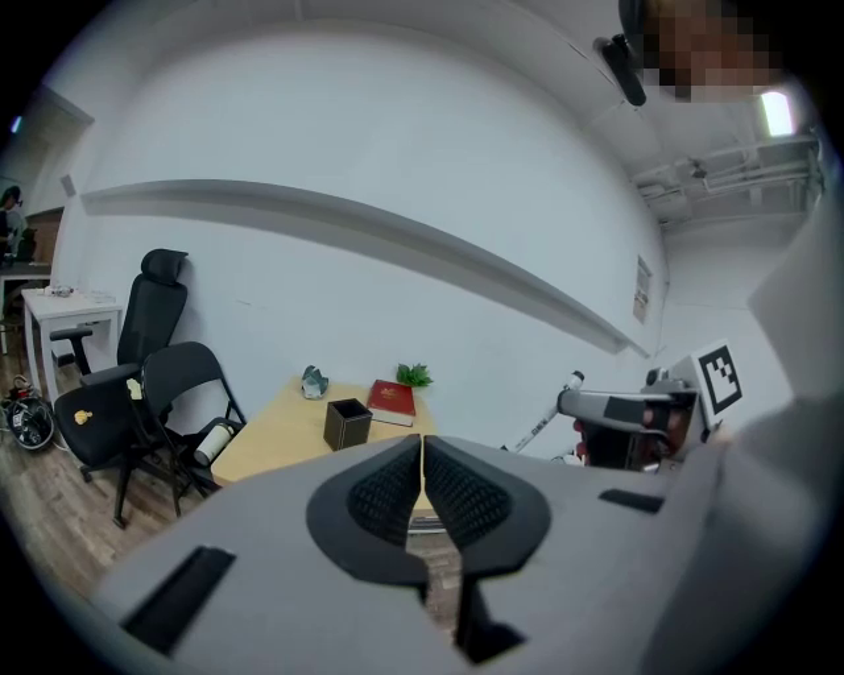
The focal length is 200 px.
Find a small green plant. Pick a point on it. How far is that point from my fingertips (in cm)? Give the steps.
Where the fingertips would meet: at (436, 429), depth ≈ 11.0 cm
Small green plant: at (414, 373), depth ≈ 95.0 cm
Forward = object depth - fingertip depth = 95.0 - 11.0 = 84.0 cm
Right of the fingertips ≈ -4.9 cm
Down from the fingertips ≈ 12.1 cm
Total distance = √(forward² + right² + down²) = √(84.0² + (-4.9)² + 12.1²) = 85.0 cm
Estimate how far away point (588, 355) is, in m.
1.322
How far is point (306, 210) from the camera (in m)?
0.733
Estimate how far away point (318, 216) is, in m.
0.753
